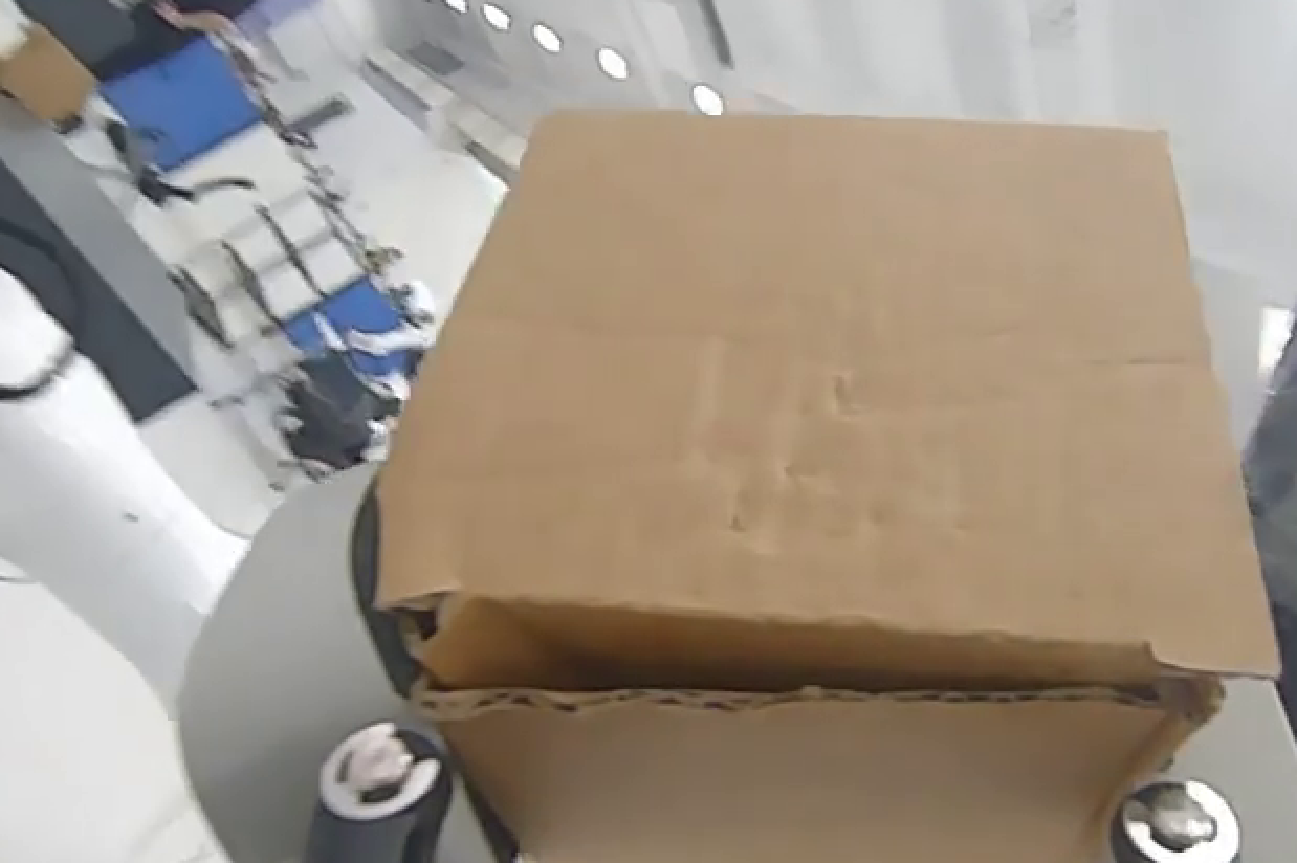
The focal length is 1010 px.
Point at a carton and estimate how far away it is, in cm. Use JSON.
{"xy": [822, 434], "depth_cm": 9.2}
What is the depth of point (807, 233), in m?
0.112
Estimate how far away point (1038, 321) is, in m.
0.103
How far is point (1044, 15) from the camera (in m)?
5.734
